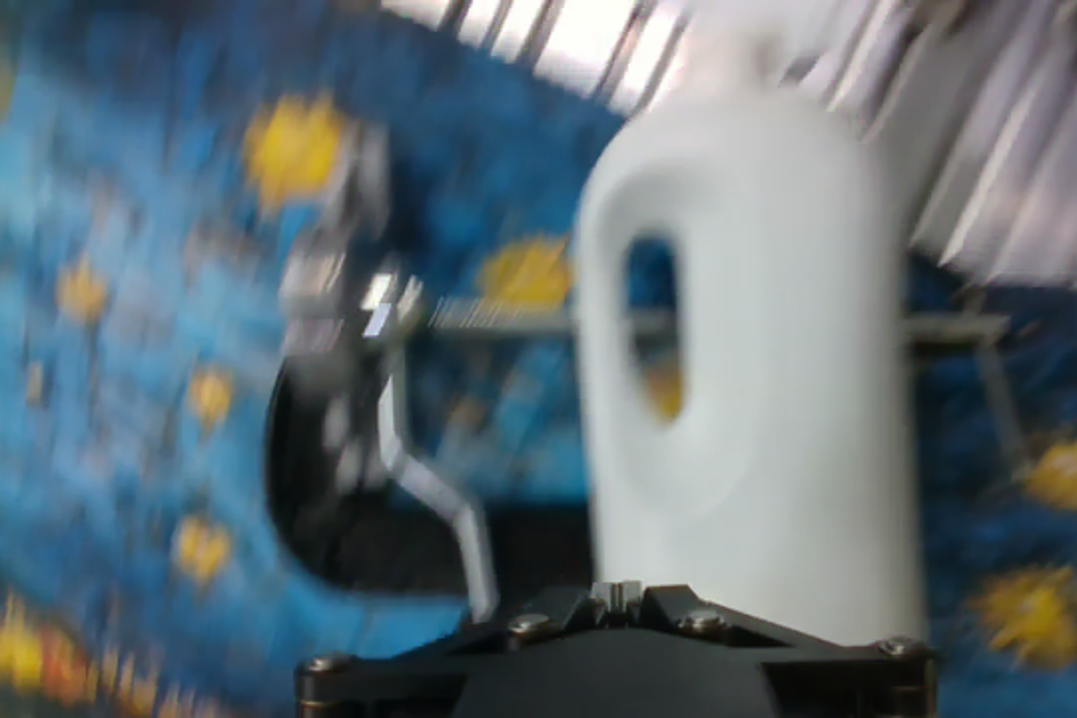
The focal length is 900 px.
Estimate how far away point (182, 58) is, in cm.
42.7
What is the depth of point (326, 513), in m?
0.415
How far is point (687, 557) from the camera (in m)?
0.324
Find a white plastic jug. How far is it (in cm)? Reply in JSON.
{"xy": [754, 491], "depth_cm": 32.0}
